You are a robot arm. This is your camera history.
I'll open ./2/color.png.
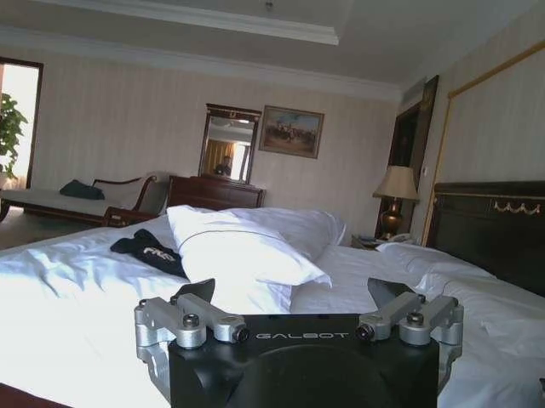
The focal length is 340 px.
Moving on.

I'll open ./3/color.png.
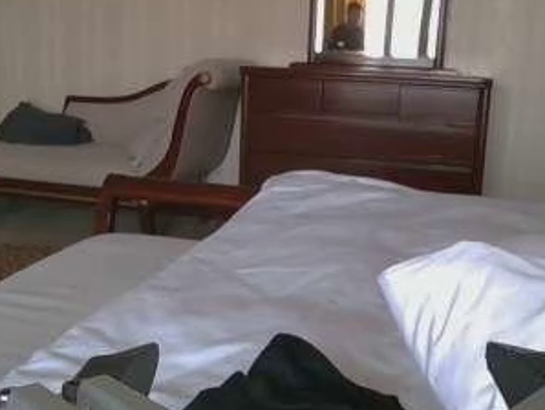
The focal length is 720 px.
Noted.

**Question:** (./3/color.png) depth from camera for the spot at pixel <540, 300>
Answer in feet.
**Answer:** 1.5 feet

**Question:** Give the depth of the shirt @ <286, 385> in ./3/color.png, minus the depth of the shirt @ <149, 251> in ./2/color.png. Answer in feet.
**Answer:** -2.0 feet

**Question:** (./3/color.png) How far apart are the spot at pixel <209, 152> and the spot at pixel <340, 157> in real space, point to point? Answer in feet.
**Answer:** 2.2 feet

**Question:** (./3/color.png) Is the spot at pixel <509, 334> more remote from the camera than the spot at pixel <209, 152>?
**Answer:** no

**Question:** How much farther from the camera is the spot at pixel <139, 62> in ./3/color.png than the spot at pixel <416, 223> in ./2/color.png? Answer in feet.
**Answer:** 2.8 feet

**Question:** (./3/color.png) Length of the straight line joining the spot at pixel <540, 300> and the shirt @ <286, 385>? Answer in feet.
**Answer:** 0.8 feet

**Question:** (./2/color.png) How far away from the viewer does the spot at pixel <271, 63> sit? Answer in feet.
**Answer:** 13.7 feet

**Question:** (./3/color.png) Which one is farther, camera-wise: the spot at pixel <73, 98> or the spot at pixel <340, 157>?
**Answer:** the spot at pixel <73, 98>

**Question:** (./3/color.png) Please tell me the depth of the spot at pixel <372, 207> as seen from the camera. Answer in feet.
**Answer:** 5.1 feet

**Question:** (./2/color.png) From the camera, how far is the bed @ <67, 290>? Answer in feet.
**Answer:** 3.1 feet

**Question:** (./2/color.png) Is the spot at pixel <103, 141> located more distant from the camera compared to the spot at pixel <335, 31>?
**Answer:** yes

